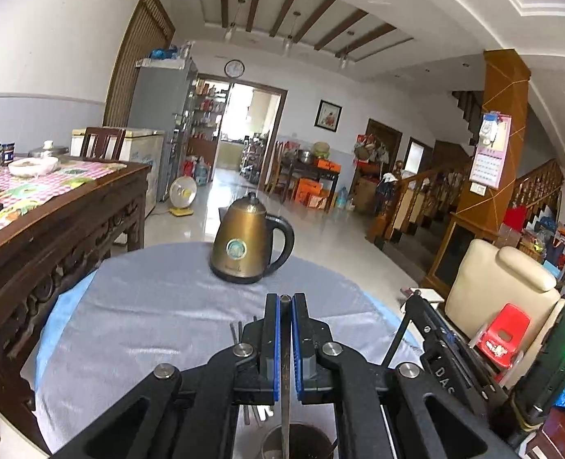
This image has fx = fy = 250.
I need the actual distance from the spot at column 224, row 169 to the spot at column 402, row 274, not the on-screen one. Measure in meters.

roughly 3.78 meters

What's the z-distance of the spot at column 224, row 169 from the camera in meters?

Maybe 4.84 meters.

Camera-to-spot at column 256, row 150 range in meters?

The spot at column 256, row 150 sits about 4.80 meters away.

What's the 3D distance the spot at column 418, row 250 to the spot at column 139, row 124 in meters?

They're about 3.74 meters apart.

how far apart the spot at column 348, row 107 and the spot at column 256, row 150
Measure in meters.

That's roughly 2.10 meters.

